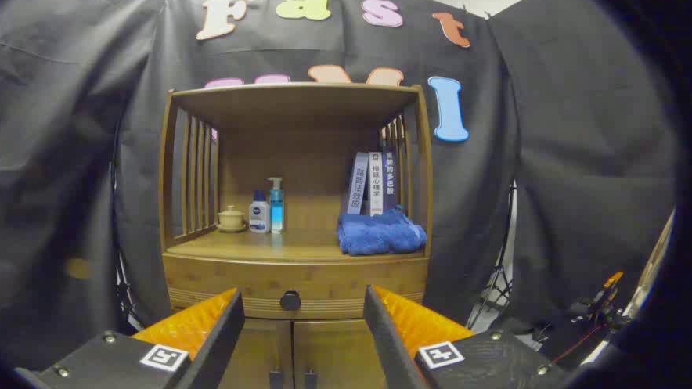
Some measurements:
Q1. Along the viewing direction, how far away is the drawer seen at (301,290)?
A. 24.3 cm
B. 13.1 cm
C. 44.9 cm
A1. C

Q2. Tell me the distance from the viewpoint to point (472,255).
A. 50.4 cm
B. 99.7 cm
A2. B

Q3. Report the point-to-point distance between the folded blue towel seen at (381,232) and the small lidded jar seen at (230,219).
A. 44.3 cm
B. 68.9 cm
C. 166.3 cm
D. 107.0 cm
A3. A

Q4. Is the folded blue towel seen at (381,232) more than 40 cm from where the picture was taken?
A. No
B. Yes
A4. B

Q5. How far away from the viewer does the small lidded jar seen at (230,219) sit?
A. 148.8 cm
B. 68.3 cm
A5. B

